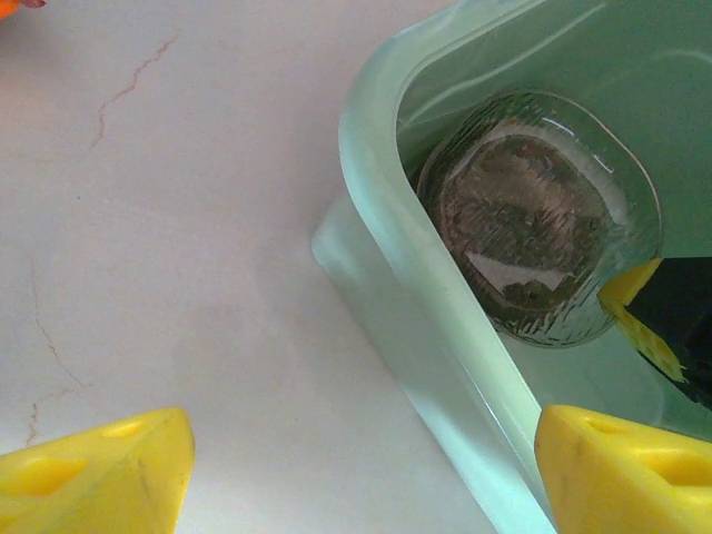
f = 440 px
depth check: the point at [692, 382] vs the point at [120, 177], which is farther In terms of distance to the camera, between the point at [692, 382] and the point at [120, 177] the larger belongs to the point at [120, 177].
Report the depth value at the point at [290, 431]. Use mm. Judging by eye, the point at [290, 431] is 291 mm from the camera.
Say how far the point at [569, 316] is from the point at [692, 382]. Use mm. The straight-line distance between the point at [569, 316] and the point at [692, 382] is 103 mm.
Could you estimate how far the point at [248, 211] is from the camera in mm? The point at [248, 211] has a depth from the camera of 300 mm.
How far off is the point at [617, 313] from whoever took this picture in mm? The point at [617, 313] is at a depth of 239 mm.
